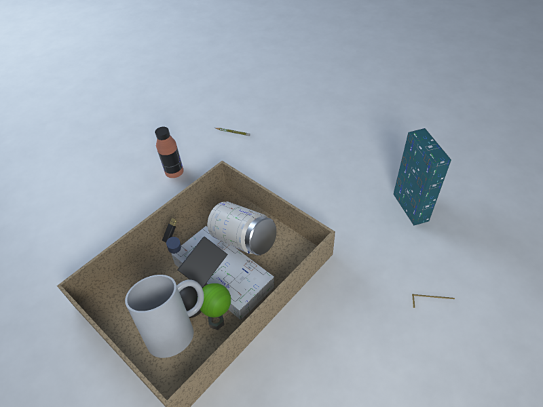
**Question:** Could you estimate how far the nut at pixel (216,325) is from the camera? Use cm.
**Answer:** 75.7

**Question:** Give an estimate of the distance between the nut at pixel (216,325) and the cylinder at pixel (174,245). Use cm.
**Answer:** 16.9

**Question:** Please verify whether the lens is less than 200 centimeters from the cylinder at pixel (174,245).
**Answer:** Yes.

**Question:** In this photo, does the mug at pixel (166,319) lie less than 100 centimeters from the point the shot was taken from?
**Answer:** Yes.

